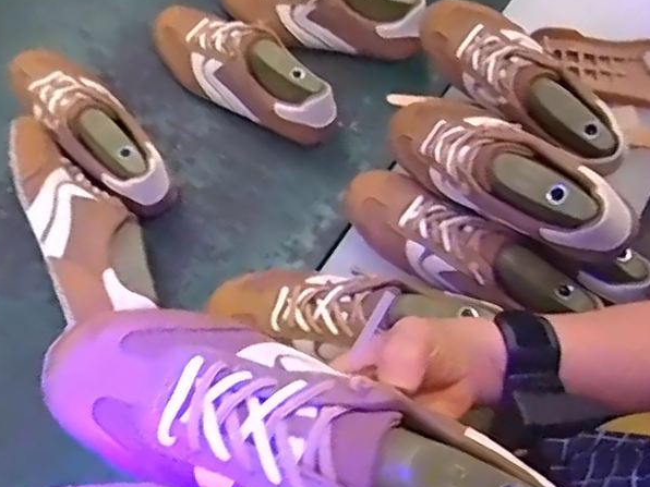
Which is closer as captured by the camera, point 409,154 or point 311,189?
point 409,154

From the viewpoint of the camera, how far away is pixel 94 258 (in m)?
0.674

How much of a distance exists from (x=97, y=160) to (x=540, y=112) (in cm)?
46.0

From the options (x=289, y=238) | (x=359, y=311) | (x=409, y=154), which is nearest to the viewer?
(x=359, y=311)

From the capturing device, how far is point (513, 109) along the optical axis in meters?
0.669

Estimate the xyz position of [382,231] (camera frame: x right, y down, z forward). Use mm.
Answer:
(55, -12, 652)

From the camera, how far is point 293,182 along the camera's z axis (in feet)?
2.581

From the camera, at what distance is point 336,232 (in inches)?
29.54

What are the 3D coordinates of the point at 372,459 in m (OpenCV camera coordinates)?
(0.022, 0.098, 0.311)

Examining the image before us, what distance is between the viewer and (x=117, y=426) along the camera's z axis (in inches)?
12.83

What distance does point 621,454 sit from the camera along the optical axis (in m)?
0.290

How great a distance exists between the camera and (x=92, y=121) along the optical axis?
704 mm

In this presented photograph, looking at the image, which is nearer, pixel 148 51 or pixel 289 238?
pixel 289 238

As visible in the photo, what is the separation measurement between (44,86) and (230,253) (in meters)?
0.285

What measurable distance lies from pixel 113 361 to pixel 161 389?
0.088 feet

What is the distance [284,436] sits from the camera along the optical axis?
1.025 feet

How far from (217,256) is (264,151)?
0.145 meters

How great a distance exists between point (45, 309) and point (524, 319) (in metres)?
0.505

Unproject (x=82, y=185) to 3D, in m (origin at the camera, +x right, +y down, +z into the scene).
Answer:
(-0.254, -0.061, 0.718)

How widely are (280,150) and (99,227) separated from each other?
0.231 metres

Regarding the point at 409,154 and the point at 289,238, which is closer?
the point at 409,154

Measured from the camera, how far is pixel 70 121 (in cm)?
70.6

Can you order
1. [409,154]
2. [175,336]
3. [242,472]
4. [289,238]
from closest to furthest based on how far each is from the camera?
[242,472], [175,336], [409,154], [289,238]
